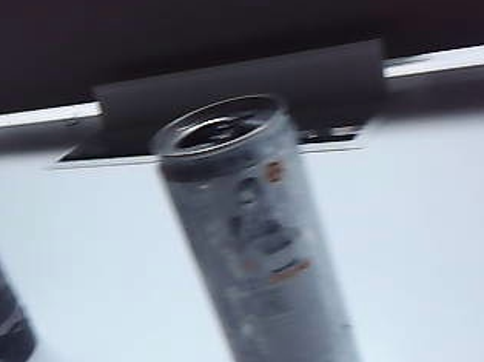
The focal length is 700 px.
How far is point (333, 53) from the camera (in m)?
0.642
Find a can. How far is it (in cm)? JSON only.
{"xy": [231, 167], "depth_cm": 25.1}
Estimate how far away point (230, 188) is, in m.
0.255
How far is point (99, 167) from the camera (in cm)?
74.6
